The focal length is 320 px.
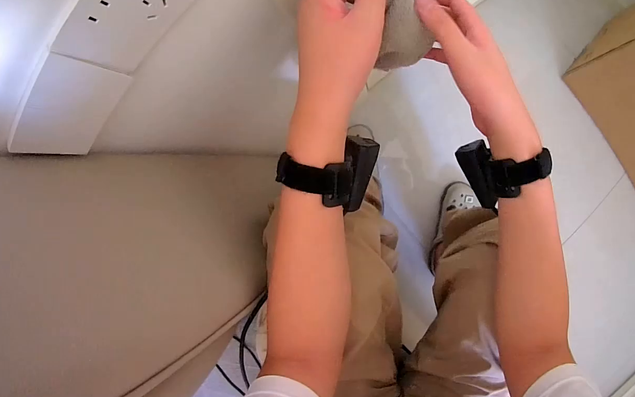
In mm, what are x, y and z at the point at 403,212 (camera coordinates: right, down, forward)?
(263, 44, 962)

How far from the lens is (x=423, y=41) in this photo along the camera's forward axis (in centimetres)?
25.0

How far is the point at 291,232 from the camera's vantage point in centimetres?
27.3

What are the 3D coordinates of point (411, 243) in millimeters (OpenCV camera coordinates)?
(255, 125, 846)

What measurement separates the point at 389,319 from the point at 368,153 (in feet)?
0.804

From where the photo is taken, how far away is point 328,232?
27.7 centimetres

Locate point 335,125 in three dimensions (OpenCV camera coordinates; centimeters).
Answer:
(1.3, -5.5, 23.9)

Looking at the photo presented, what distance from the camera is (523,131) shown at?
0.225 meters

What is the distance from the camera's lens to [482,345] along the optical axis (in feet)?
1.066

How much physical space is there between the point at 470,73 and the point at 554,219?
160mm

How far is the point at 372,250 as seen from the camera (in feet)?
1.156

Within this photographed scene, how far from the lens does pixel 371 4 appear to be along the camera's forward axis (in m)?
0.200

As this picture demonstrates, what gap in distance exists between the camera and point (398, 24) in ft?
0.757

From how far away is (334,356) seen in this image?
292 mm
